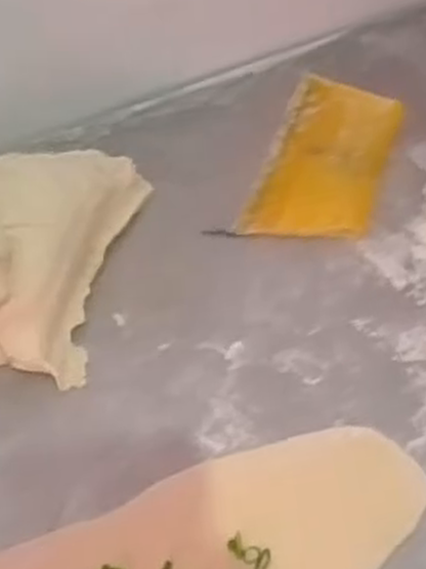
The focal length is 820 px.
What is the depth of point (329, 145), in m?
0.681
